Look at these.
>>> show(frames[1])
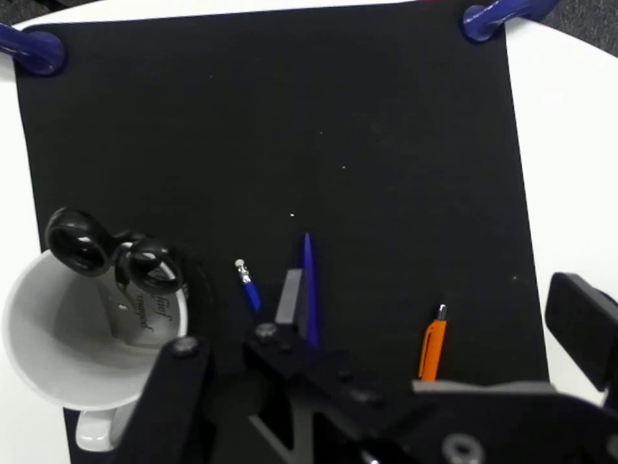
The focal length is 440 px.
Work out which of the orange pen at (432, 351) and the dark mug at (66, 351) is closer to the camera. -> That's the dark mug.
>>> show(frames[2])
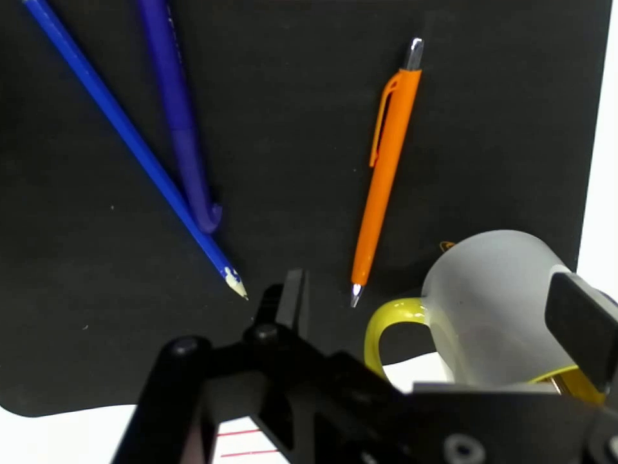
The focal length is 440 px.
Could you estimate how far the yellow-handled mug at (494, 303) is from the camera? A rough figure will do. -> About 0.20 m from the camera.
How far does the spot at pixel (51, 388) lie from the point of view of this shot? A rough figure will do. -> 0.29 m.
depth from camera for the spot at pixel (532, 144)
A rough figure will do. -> It's roughly 0.21 m from the lens.
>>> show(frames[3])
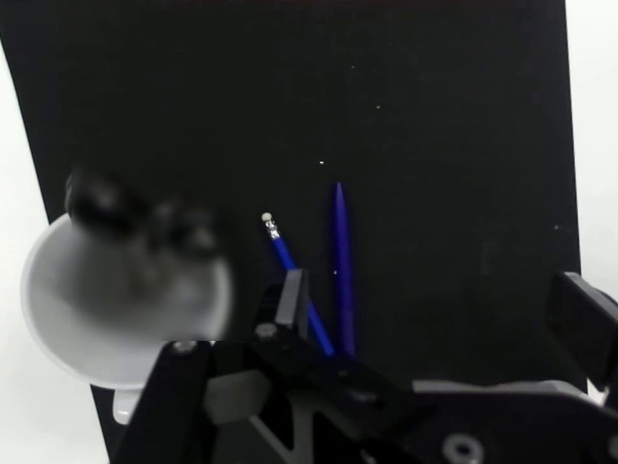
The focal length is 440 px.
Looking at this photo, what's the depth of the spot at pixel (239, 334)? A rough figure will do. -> 0.31 m.
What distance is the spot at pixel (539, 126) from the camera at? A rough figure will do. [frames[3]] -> The spot at pixel (539, 126) sits about 0.32 m away.
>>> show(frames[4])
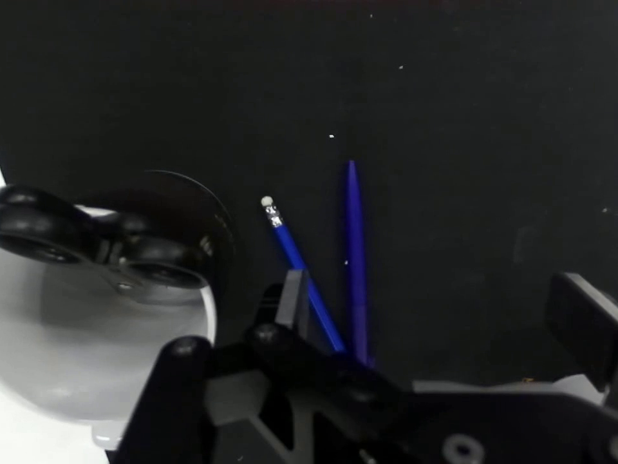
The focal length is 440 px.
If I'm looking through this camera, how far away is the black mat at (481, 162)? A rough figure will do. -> About 0.26 m from the camera.
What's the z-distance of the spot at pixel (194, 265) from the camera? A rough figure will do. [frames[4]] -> 0.14 m.
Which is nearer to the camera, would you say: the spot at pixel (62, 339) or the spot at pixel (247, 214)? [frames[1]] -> The spot at pixel (62, 339), it seems.
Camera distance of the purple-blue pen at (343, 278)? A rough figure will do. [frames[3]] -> The purple-blue pen at (343, 278) sits about 0.31 m away.
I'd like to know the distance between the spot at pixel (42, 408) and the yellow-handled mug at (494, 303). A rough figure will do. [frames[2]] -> I'd say 0.29 m.
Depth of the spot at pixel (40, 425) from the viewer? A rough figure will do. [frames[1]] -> 0.33 m from the camera.
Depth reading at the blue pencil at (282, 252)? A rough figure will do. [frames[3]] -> 0.30 m, roughly.
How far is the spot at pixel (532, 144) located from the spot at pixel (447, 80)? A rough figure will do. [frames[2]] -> Approximately 0.06 m.
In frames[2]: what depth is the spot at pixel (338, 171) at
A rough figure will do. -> The spot at pixel (338, 171) sits about 0.22 m away.
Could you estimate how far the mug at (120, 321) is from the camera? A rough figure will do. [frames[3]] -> I'd estimate 0.25 m.
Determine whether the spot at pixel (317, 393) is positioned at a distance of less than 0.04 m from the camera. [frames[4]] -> No.
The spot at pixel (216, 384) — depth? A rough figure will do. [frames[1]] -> I'd say 0.11 m.
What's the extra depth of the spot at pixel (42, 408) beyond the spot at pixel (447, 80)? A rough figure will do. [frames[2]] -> 0.11 m farther.
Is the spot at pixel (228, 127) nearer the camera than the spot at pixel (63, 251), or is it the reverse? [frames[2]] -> The closer one is the spot at pixel (228, 127).
